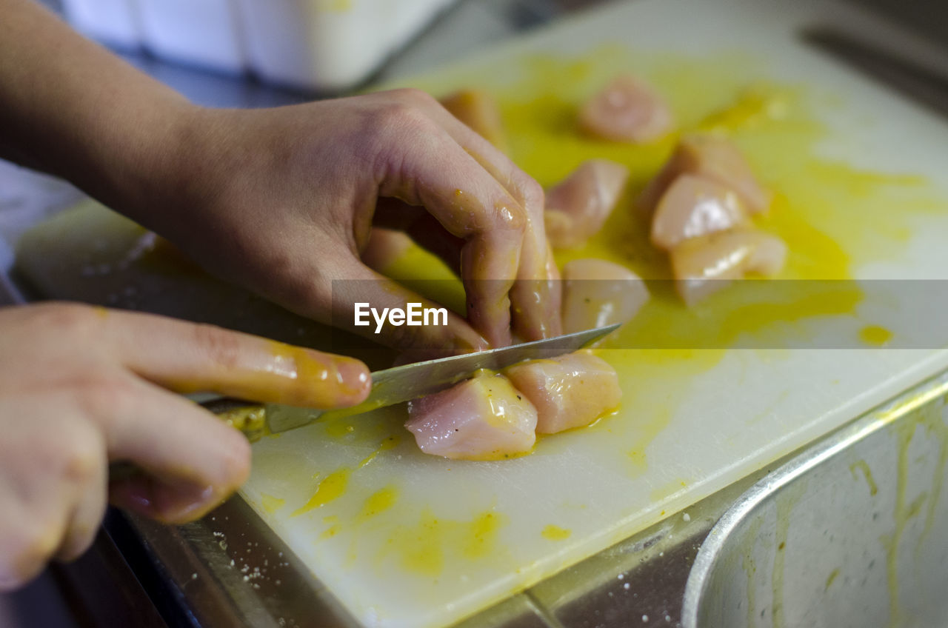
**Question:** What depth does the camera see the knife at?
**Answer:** Approximately 41.0cm

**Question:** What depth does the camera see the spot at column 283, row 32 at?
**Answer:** Approximately 61.0cm

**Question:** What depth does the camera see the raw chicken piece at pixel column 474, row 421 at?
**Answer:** Approximately 41.5cm

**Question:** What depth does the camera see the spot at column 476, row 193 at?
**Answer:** Approximately 42.2cm

